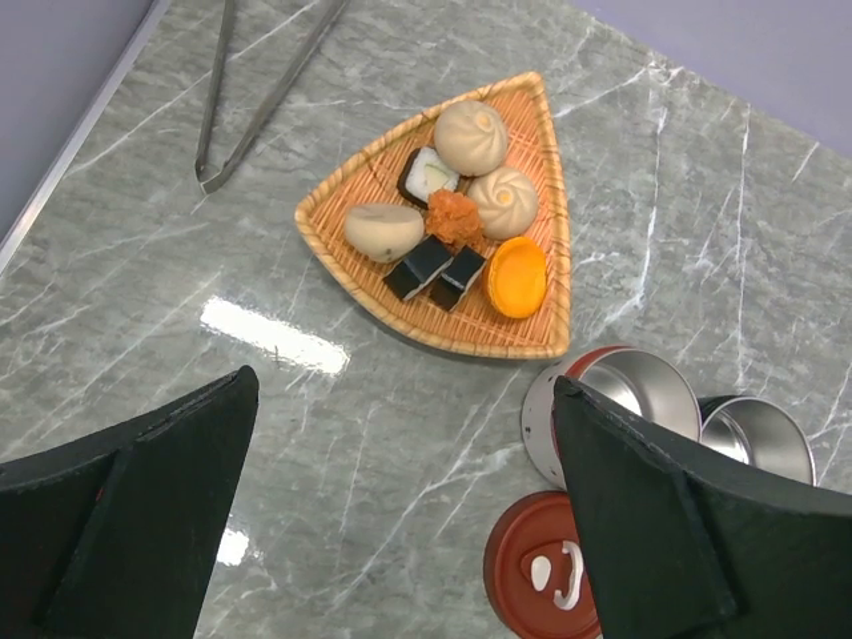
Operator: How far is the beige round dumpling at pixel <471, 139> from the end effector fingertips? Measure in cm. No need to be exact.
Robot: The distance from the fingertips to the beige round dumpling at pixel <471, 139> is 29 centimeters.
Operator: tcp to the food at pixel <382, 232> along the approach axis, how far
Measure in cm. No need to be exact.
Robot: The approach-axis offset between the TCP and the food at pixel <382, 232> is 20 centimeters.
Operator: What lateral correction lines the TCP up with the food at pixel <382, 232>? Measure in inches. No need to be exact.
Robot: The left/right displacement of the food at pixel <382, 232> relative to the tool tip is 1 inch to the left.
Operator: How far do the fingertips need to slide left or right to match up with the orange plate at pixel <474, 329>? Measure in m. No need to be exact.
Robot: With respect to the gripper tips, the lateral displacement of the orange plate at pixel <474, 329> is 0.04 meters to the right.
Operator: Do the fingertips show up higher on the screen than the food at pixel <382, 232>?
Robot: No.
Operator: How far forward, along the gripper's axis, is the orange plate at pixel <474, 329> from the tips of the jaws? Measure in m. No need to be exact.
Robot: Only counting the approach direction, the orange plate at pixel <474, 329> is forward of the fingertip plane by 0.18 meters.
